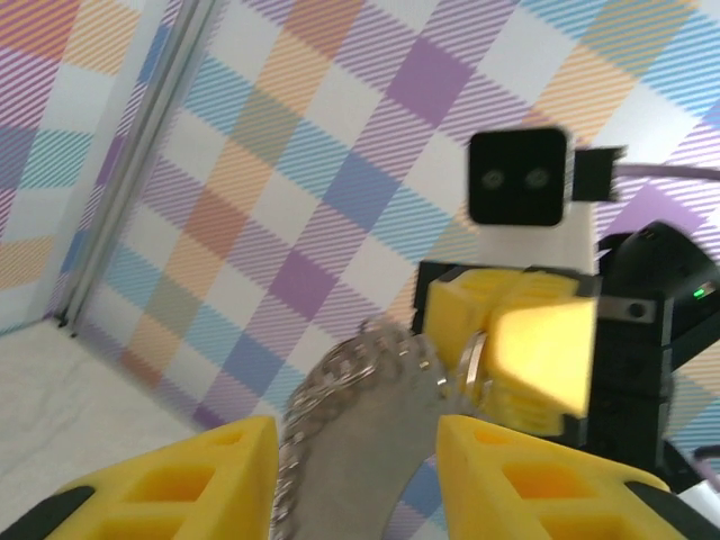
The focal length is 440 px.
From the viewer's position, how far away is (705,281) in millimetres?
219

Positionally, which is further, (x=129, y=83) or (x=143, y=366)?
(x=143, y=366)

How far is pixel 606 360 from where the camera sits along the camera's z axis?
0.17 meters

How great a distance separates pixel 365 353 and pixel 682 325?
0.20 metres

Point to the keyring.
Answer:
[349,405]

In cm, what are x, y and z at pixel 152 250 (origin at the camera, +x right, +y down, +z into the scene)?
(-34.7, -3.7, 75.9)

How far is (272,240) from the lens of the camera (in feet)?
2.31

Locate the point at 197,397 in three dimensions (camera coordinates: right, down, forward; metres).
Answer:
(-0.286, 0.232, 0.807)

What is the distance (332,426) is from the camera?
128 mm

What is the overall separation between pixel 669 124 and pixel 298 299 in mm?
560

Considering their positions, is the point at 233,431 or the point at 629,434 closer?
the point at 233,431

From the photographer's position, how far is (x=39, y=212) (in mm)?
623

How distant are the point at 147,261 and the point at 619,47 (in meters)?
0.77

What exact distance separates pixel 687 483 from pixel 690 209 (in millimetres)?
437

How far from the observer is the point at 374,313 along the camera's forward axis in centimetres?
69.2

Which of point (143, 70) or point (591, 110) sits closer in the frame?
point (591, 110)

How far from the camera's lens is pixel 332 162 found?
2.141ft

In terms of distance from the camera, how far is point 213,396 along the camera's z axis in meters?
0.80
